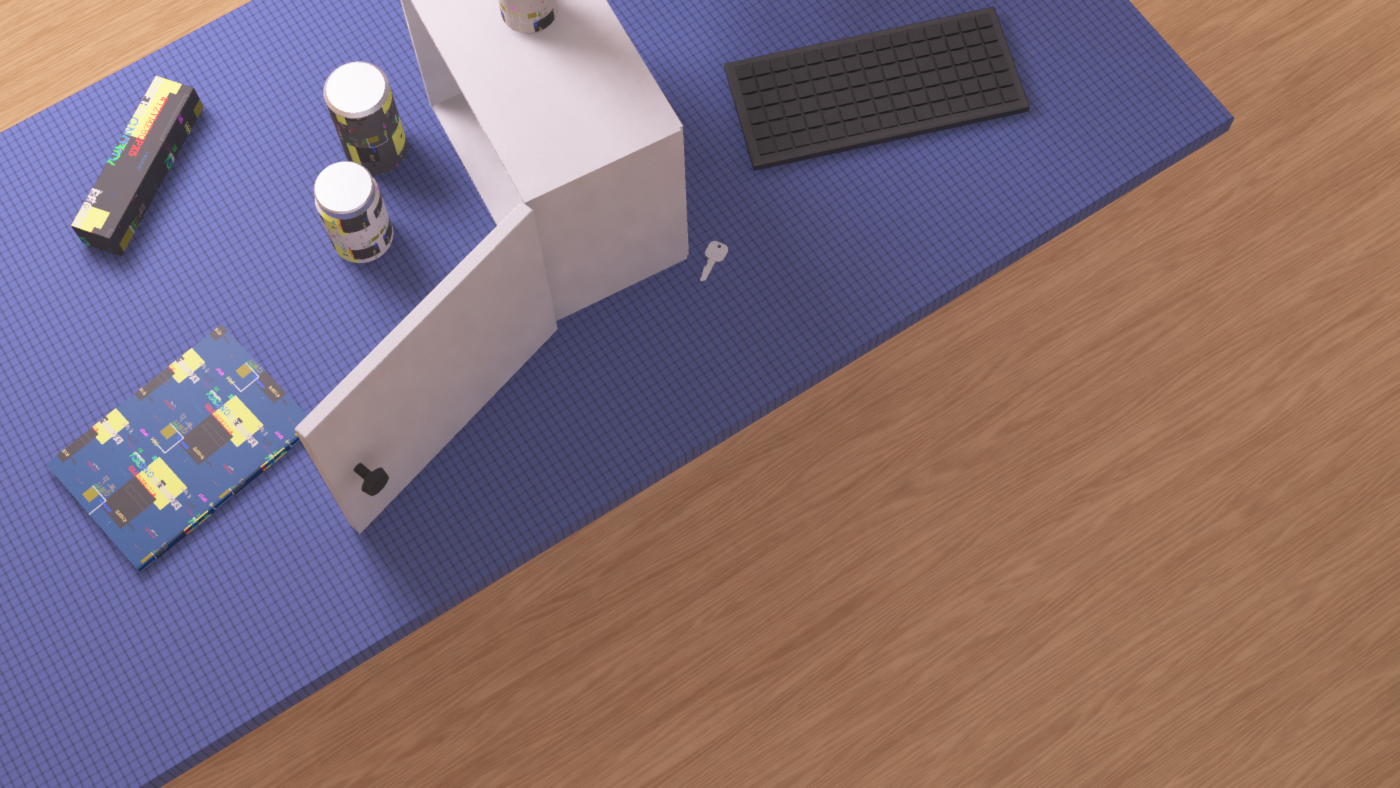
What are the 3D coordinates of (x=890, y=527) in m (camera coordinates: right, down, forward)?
(0.257, 0.180, 2.506)

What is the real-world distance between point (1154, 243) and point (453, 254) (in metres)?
1.18

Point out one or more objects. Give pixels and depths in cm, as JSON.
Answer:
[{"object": "box", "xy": [137, 166], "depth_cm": 191.6}, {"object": "book", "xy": [180, 447], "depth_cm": 182.3}]

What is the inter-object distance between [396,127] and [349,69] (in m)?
0.08

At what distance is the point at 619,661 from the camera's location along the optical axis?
2.44 m

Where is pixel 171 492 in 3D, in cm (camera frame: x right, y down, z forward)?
(-51.4, 9.6, 180.5)

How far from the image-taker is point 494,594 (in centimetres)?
247.8

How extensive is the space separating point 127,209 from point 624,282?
51.5 centimetres

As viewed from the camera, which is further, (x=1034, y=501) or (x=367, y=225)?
(x=1034, y=501)

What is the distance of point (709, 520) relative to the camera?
2514mm

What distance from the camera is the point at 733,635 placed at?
2.45 m

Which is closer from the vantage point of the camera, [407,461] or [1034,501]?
[407,461]

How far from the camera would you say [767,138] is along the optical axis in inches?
76.63

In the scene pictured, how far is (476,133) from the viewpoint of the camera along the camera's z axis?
6.439ft

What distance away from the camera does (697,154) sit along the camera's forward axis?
195.6cm

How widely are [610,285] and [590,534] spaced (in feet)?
2.31

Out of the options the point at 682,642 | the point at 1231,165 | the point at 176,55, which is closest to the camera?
the point at 176,55

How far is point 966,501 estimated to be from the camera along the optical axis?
8.263 feet
